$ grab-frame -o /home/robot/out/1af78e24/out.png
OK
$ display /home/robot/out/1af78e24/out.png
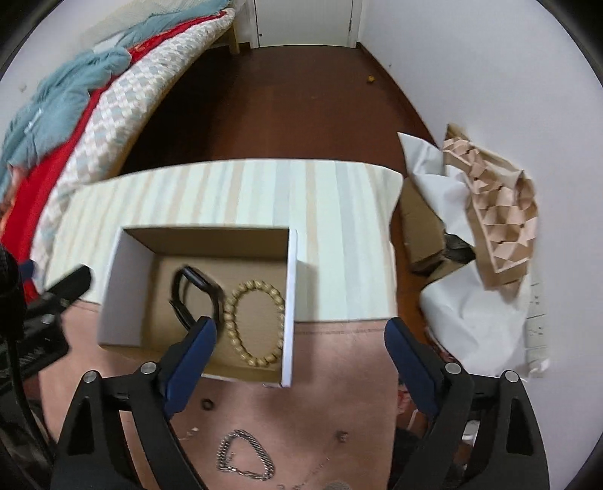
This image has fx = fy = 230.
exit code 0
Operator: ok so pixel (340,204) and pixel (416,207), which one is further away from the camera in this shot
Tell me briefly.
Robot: Pixel (416,207).
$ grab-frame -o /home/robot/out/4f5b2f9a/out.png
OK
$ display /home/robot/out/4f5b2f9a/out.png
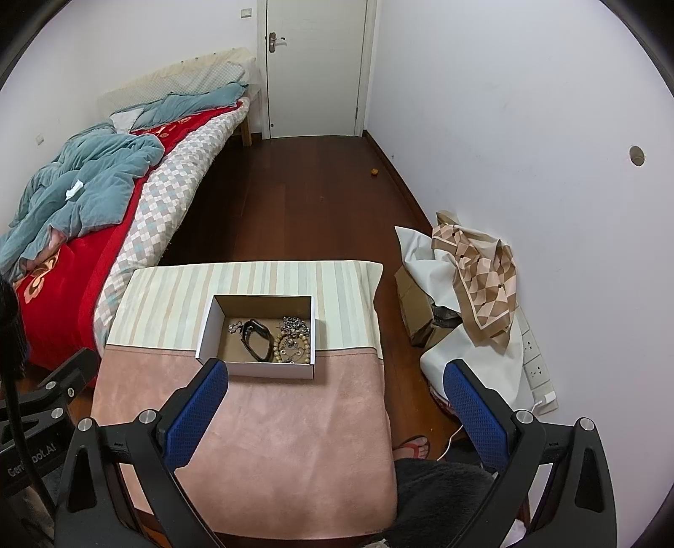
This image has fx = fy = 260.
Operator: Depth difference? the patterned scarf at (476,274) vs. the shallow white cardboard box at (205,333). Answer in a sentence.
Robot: That's about 0.374 m.
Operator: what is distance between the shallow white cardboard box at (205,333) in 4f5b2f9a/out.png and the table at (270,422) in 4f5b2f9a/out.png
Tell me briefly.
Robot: Looks like 0.173 m.
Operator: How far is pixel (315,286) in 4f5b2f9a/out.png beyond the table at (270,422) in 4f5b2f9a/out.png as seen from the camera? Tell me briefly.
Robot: 0.166 m more distance.
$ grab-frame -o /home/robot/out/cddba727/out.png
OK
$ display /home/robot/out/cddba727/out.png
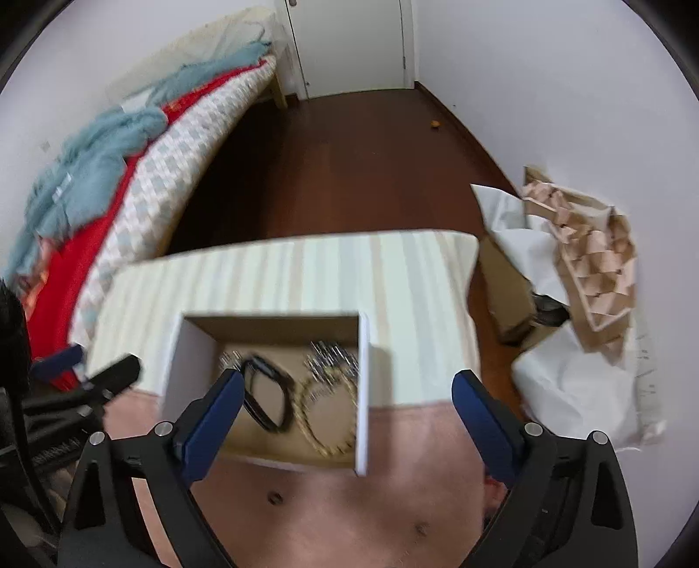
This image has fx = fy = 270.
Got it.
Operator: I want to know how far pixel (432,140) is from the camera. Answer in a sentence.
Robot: I'd say 1.199 m.
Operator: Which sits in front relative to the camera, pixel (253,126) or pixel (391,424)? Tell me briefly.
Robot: pixel (391,424)
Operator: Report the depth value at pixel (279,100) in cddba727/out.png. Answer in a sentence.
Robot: The camera is 1.601 m from pixel (279,100) in cddba727/out.png.
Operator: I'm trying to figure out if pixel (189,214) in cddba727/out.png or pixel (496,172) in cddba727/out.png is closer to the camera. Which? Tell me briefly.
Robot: Going with pixel (496,172) in cddba727/out.png.
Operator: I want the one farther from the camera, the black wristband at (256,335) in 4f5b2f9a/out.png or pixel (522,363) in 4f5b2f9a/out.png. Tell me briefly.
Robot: pixel (522,363) in 4f5b2f9a/out.png
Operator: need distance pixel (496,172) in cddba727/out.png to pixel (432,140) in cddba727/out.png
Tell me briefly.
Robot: Somewhere around 0.421 m.
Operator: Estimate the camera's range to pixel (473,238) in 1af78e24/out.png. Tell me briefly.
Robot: Depth: 0.498 m.
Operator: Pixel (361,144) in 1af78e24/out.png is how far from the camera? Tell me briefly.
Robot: Roughly 0.910 m from the viewpoint.
